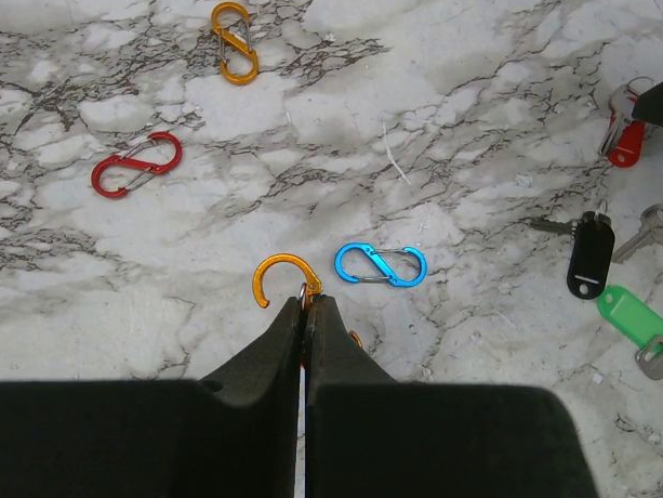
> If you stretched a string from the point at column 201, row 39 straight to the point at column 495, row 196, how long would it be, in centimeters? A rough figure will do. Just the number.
20
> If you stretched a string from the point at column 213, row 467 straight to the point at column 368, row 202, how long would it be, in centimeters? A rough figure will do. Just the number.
22
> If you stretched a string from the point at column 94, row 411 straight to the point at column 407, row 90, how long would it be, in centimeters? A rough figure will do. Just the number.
26
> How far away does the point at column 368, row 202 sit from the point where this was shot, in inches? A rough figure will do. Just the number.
10
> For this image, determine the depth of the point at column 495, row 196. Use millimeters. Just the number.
255
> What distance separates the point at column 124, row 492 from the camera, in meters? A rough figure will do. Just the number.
0.03
